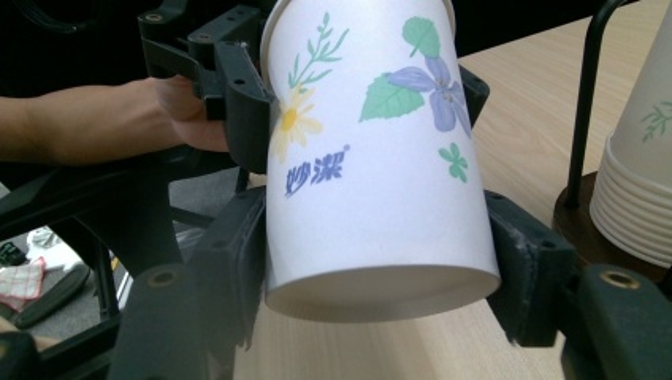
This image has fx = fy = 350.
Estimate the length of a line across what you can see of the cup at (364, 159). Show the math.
True size ≈ 4.7 cm
Opposite edges: (269, 162), (476, 157)
Apparent size = √((476 − 269)² + (162 − 157)²) = 207 px
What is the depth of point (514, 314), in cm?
7.5
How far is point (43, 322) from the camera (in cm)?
123.3
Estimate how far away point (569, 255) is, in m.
0.069
